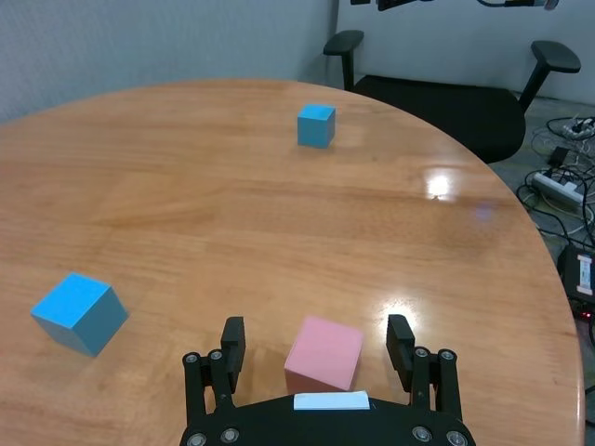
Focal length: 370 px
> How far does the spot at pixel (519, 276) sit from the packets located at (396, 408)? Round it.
No packets in view
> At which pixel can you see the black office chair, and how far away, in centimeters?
(448, 108), 112 cm
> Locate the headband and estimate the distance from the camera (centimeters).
Not in the image
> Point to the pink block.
(323, 352)
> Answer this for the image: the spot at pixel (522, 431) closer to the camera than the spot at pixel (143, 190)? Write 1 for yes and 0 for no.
1
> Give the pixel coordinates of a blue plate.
Not in the image
